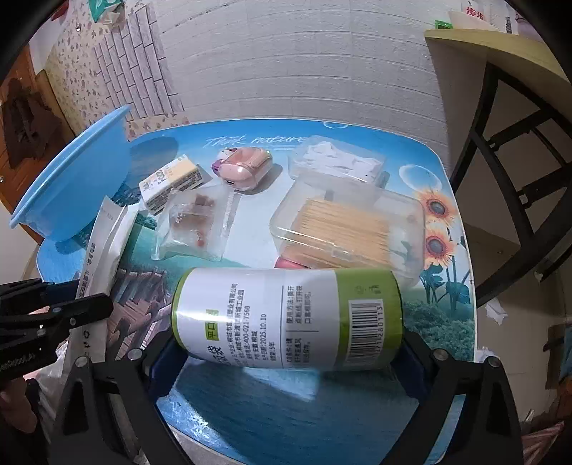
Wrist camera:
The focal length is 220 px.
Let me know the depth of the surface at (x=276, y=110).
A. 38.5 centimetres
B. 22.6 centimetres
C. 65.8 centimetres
C. 65.8 centimetres
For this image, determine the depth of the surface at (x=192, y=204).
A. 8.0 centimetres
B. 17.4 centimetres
B. 17.4 centimetres
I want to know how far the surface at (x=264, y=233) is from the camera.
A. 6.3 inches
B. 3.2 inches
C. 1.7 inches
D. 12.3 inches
A. 6.3 inches
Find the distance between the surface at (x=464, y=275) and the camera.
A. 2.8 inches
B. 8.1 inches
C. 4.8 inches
C. 4.8 inches
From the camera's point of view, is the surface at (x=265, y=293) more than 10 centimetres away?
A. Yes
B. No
B. No
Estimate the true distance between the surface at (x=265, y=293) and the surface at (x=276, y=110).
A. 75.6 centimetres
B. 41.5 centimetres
A. 75.6 centimetres
